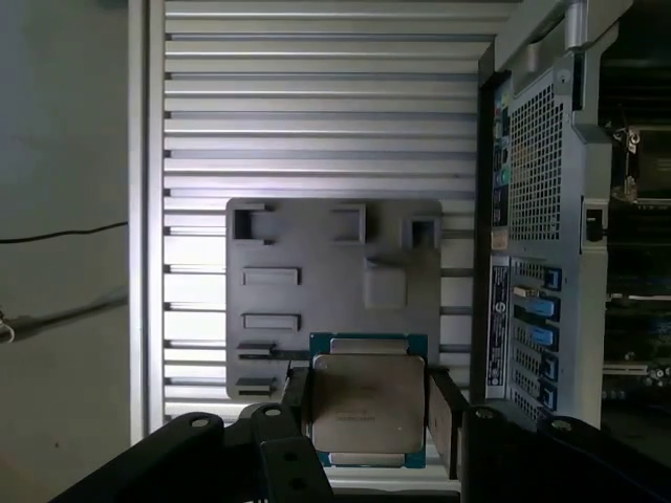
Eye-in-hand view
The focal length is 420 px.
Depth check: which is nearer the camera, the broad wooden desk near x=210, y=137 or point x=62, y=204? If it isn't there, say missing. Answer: missing
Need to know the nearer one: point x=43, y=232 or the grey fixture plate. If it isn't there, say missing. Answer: grey fixture plate
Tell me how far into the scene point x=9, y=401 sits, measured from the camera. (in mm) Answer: 1325
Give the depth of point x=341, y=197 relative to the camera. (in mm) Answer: 425
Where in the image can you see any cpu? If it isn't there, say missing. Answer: x=368, y=398
